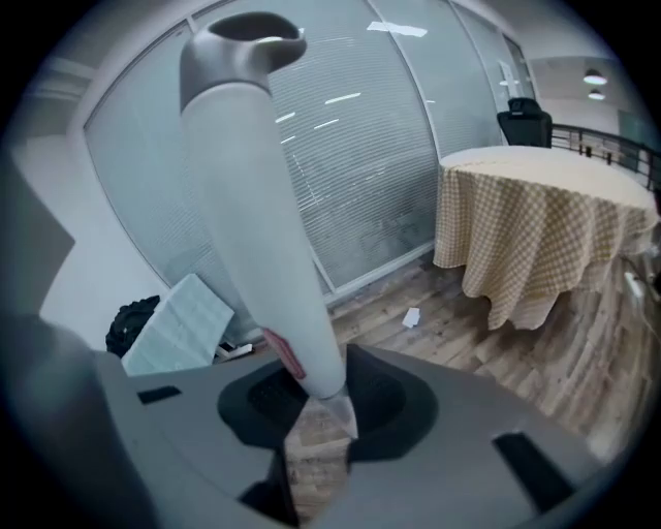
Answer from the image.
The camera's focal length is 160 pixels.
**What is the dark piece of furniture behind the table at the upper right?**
It is a black chair.

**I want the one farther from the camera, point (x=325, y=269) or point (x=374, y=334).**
point (x=325, y=269)

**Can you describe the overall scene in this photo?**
A gripper holds a pale, long object with a grey top in an indoor space with a wood-look floor. Behind it are glass partitions with blinds, and a table with a checked cloth stands to one side. A dark chair and a railing are visible farther back.

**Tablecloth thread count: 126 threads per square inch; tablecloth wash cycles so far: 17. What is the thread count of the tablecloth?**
126 threads per square inch

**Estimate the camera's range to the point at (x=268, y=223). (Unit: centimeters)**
4.4

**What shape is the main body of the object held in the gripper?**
Long and roughly cylindrical

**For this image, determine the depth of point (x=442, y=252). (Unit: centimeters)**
61.9

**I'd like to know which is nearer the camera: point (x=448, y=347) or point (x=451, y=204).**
point (x=451, y=204)

